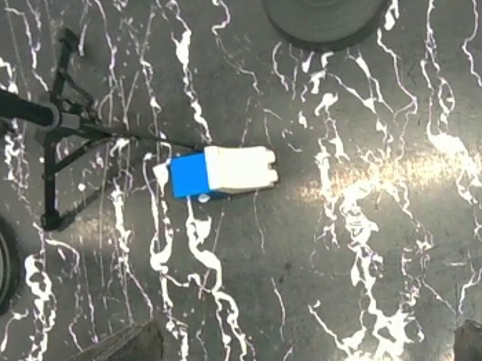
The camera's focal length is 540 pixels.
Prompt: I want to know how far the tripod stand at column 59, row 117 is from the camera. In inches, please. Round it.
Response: ~16 in

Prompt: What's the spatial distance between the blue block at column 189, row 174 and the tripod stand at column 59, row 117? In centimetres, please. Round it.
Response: ~10 cm

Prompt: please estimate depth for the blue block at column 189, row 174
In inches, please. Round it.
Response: ~17 in

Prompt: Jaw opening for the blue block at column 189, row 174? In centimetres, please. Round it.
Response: ~3 cm

